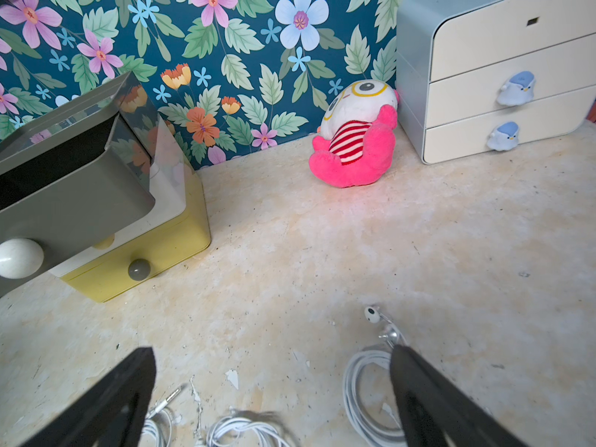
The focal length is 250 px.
### To centre the white plastic drawer at pixel (x=550, y=117) in view, should the wrist camera pan left or right?
right

### Where would the knob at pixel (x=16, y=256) land, bottom or top, once the image is given a quarter-turn counterclockwise?
bottom

### Because of the knob, which side of the frame is the safe lane, right or left?
right

